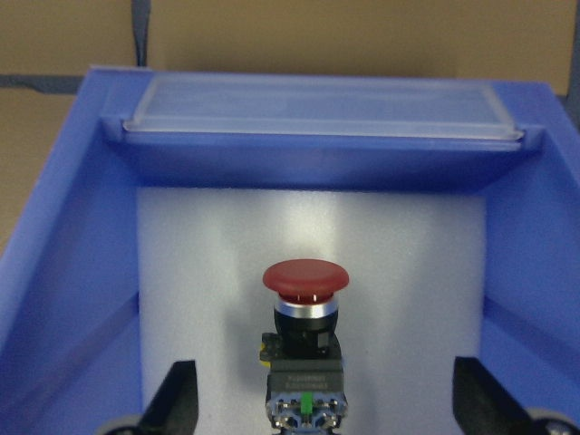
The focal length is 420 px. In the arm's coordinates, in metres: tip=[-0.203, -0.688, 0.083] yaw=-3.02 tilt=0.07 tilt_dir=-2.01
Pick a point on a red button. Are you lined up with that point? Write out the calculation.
Red button: at (304, 281)
Going straight down, the gripper lands at: (318, 350)
Gap right in the picture: about -0.006 m
Gap up in the picture: about 0.029 m
Picture right, in the arm's axes = (cos(yaw), sin(yaw)) = (cos(-3.02), sin(-3.02)) = (-0.993, -0.121)
Picture up, in the arm's axes = (-sin(yaw), cos(yaw)) = (0.121, -0.993)
Move = gap right * picture right + gap up * picture up = -0.006 * (-0.993, -0.121) + 0.029 * (0.121, -0.993) = (0.009, -0.028) m
Goal = tip + move = (-0.203, -0.688) + (0.009, -0.028) = (-0.194, -0.716) m
Length of the move = sqrt(0.009^2 + (-0.028)^2) = 0.029 m
Lined up (within 0.02 m)? 0.029 >= 0.02, so no
